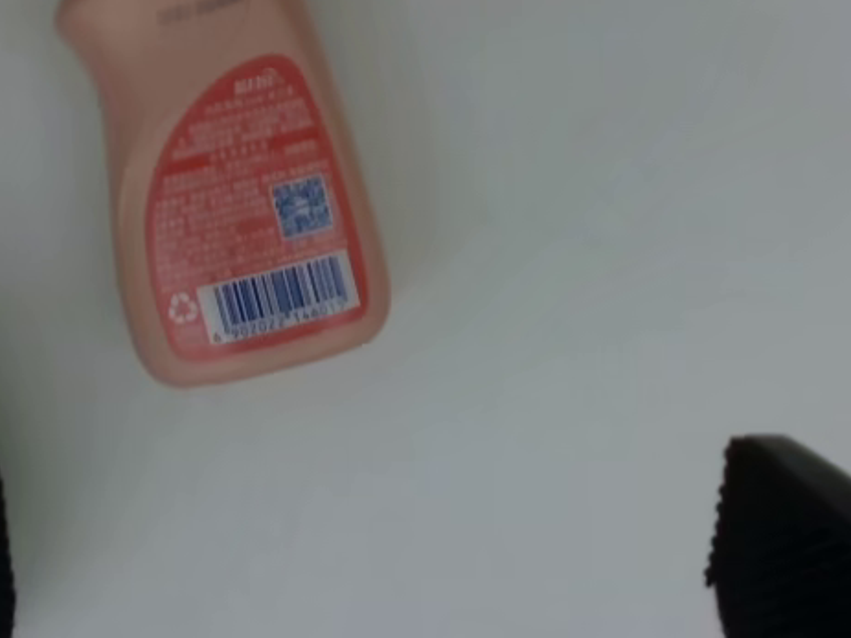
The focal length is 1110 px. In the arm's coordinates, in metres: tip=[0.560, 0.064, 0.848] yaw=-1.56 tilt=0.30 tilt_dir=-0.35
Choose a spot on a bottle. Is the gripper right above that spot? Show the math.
Bottle: pixel (249, 247)
Spot straight below the gripper: (306, 302)
Gap right in the picture ≈ -0.010 m
Gap up in the picture ≈ 0.011 m
Picture right, in the arm's axes = (cos(yaw), sin(yaw)) = (cos(-1.56), sin(-1.56)) = (0.011, -1.000)
Picture up, in the arm's axes = (-sin(yaw), cos(yaw)) = (1.000, 0.011)
Move = gap right * picture right + gap up * picture up = -0.010 * (0.011, -1.000) + 0.011 * (1.000, 0.011) = (0.011, 0.010) m
New position = tip + move = (0.560, 0.064) + (0.011, 0.010) = (0.571, 0.074) m
Length of the move = sqrt(0.011^2 + 0.010^2) = 0.015 m
Lined up (within 0.02 m)? 0.015 < 0.02, so yes
